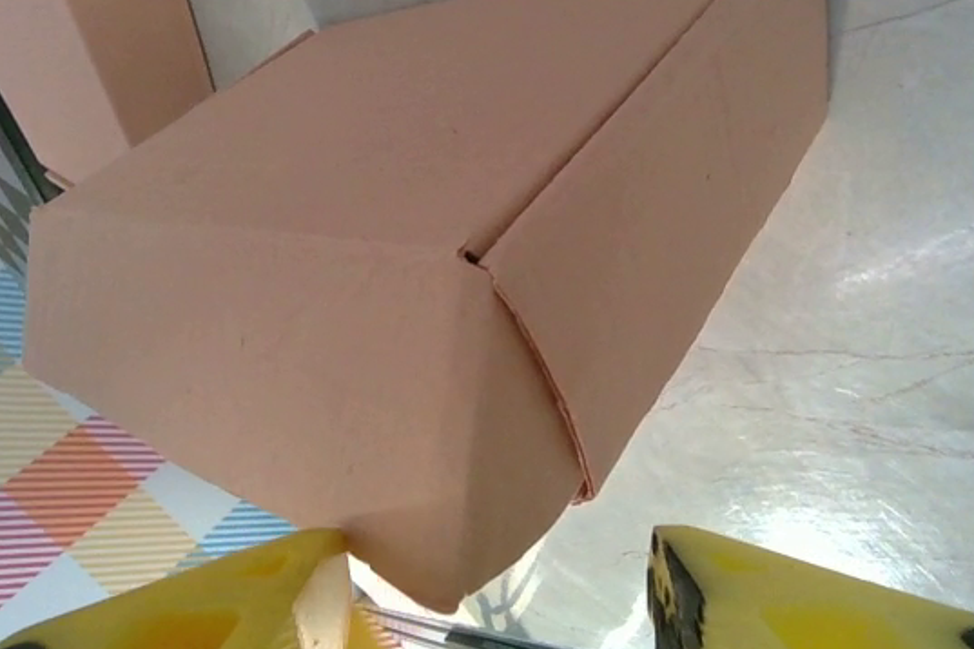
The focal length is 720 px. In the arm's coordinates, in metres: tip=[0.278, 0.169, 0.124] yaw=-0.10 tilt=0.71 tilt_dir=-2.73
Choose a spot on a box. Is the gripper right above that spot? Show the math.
Box: pixel (394, 290)
Spot straight below the gripper: (562, 475)
Gap right in the image ~ -0.021 m
Gap up in the image ~ 0.031 m
Image right, in the arm's axes = (cos(yaw), sin(yaw)) = (cos(-0.10), sin(-0.10)) = (0.995, -0.100)
Image up, in the arm's axes = (-sin(yaw), cos(yaw)) = (0.100, 0.995)
Move = gap right * image right + gap up * image up = -0.021 * (0.995, -0.100) + 0.031 * (0.100, 0.995) = (-0.018, 0.033) m
Goal = tip + move = (0.278, 0.169) + (-0.018, 0.033) = (0.260, 0.202) m
Length of the move = sqrt((-0.018)**2 + 0.033**2) = 0.038 m
Lined up (within 0.02 m)? 0.038 >= 0.02, so no
